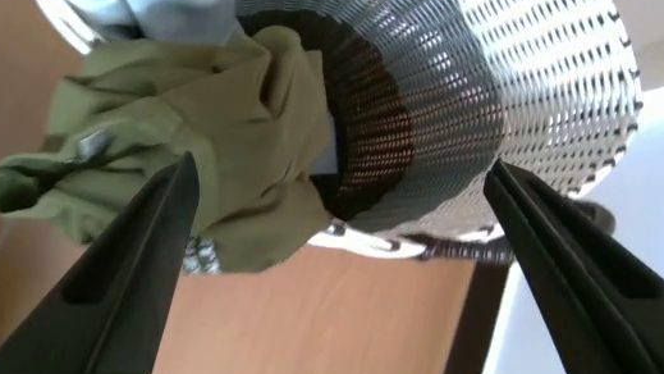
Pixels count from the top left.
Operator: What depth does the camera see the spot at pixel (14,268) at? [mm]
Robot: 554
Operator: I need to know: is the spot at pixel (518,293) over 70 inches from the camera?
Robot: no
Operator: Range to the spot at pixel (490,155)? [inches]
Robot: 21.8
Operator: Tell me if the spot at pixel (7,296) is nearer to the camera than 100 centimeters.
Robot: yes
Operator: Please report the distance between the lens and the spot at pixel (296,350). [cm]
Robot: 72.5
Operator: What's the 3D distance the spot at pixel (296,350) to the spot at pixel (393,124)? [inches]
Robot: 16.7
